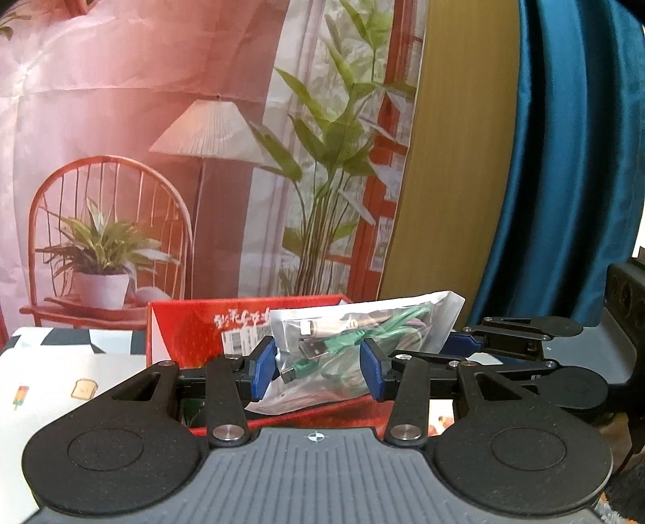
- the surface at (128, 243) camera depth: 543mm
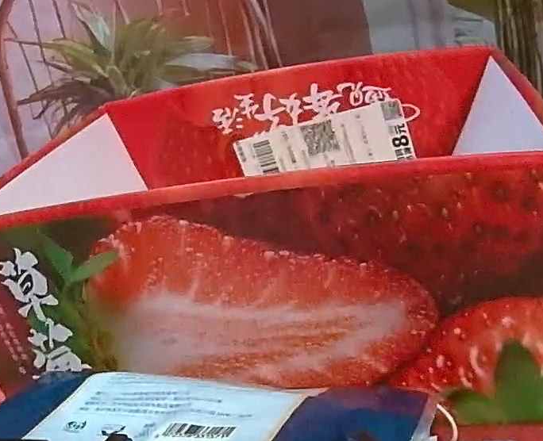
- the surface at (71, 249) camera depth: 250mm
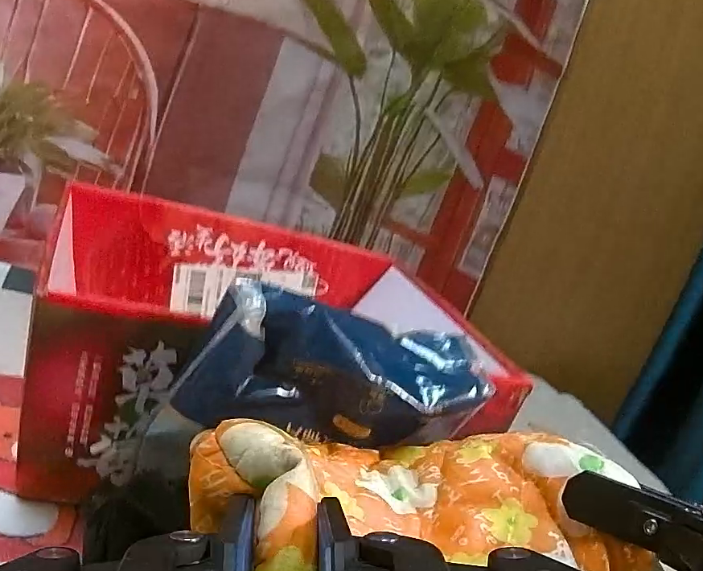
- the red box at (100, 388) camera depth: 276mm
